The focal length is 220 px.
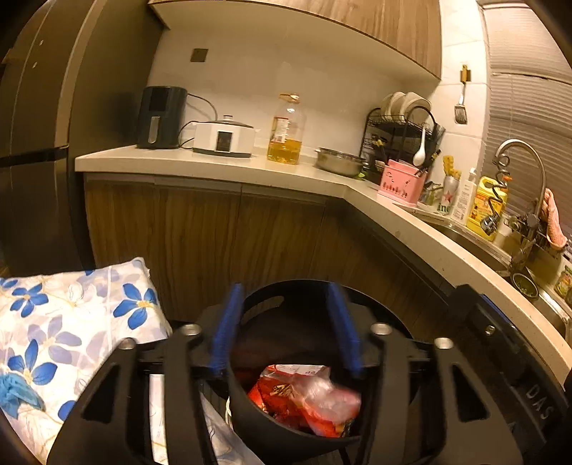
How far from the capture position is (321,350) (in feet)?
1.084

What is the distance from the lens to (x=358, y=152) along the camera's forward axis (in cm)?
125.2

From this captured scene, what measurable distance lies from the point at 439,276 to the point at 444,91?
1.108 meters

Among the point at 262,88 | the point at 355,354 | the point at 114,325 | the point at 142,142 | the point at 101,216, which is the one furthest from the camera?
the point at 262,88

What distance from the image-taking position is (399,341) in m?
0.068

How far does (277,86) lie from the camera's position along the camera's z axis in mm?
1009

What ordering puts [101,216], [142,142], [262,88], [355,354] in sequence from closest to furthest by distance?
[355,354] → [101,216] → [142,142] → [262,88]

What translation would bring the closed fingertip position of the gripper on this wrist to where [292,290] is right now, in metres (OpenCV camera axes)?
(0.011, 0.044, 0.175)

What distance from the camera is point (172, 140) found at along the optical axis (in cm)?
85.6

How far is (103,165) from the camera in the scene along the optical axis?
52.3 cm

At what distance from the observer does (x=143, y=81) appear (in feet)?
2.571

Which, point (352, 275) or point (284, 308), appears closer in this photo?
point (284, 308)

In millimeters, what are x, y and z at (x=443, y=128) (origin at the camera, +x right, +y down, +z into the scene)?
(816, -543, 822)

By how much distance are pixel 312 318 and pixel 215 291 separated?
597 millimetres

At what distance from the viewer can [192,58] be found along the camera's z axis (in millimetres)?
845

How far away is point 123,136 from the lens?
0.795 meters

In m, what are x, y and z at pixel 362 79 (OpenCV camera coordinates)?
(0.474, -0.941, 1.045)

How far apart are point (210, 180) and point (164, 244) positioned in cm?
28.6

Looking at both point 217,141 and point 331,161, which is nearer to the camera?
point 217,141

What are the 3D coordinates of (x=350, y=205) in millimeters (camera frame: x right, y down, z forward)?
(223, -97, 719)

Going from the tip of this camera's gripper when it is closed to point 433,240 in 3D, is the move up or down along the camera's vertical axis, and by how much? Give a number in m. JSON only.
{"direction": "up", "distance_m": 0.024}

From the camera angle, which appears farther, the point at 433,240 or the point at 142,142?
the point at 142,142

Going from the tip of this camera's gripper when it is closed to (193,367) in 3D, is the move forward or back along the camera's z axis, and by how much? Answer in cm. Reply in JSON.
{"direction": "back", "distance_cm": 7.1}

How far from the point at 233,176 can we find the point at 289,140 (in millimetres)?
435

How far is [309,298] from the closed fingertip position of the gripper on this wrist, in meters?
0.199

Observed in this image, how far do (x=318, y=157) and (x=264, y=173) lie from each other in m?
0.527

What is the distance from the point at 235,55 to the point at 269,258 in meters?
1.082
